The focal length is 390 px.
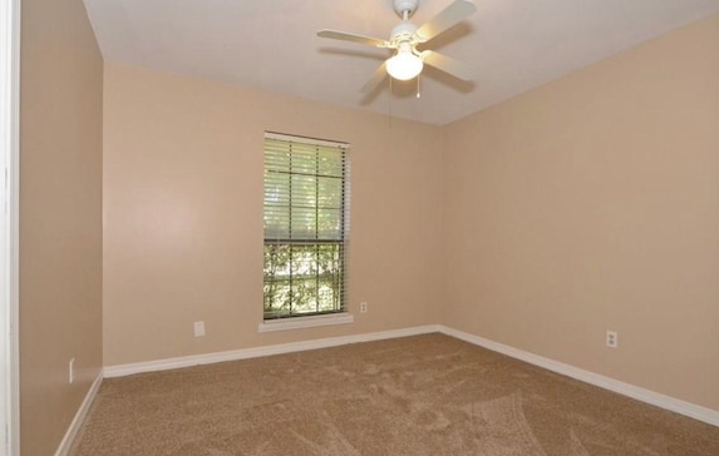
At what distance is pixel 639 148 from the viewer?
2.76 metres

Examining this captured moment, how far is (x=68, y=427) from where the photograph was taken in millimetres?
2088

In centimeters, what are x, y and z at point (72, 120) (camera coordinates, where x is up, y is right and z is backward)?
(59, -157, -217)

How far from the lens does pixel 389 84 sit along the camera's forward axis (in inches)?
144

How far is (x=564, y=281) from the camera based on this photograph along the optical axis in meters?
3.28

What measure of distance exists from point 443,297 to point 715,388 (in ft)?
8.42

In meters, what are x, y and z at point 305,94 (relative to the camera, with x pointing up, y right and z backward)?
(1.30, -0.52, -3.81)

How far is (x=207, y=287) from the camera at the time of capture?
3484 mm

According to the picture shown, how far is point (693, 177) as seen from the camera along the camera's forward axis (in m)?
2.48

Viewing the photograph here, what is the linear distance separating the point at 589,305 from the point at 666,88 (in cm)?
164

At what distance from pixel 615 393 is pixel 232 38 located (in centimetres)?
373

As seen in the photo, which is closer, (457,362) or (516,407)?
(516,407)

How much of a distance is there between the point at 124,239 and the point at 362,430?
234 cm

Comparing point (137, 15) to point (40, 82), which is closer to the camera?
point (40, 82)

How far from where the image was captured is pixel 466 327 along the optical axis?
4.29 meters

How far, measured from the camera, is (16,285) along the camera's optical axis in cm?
137

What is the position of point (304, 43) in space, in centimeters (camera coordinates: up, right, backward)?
(134, -40, -285)

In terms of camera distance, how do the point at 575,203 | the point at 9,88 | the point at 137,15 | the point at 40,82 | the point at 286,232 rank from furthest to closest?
the point at 286,232, the point at 575,203, the point at 137,15, the point at 40,82, the point at 9,88

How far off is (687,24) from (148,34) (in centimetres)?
359

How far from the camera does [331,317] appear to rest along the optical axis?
13.2ft

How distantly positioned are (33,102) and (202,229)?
1947 mm

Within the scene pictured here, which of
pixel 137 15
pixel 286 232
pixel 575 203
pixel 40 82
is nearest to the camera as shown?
pixel 40 82
